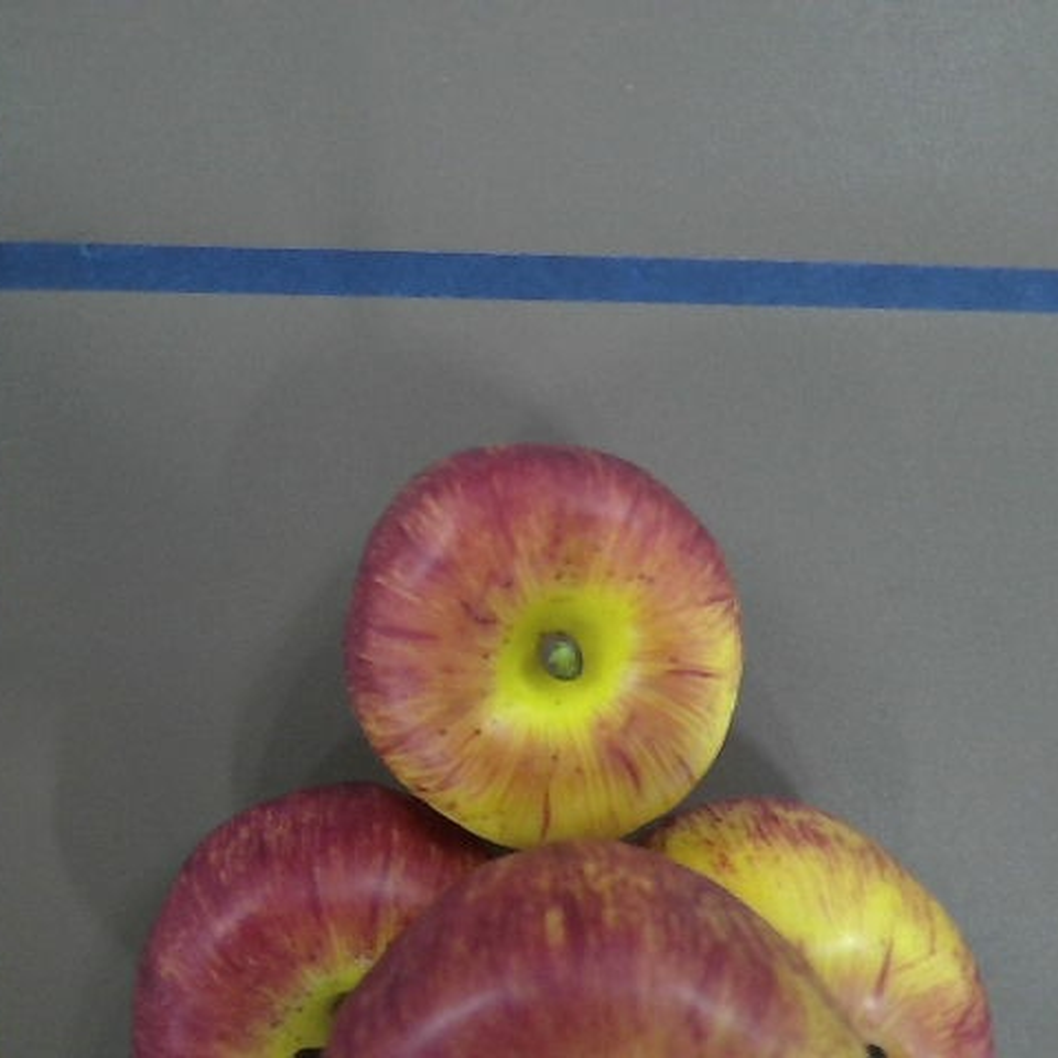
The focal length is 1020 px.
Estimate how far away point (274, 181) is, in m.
0.209
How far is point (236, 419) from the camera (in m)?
0.209
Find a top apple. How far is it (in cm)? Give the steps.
Position in the image: (545, 644)
Edges: (347, 662), (739, 623)
Span in the image = √((739 - 347)² + (662 - 623)²) = 394 px
Real span ≈ 6.2 cm
Depth = focal length × real span / span in the image = 1020 × 6.2 / 394 = 16.1 cm
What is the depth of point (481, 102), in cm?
21.1
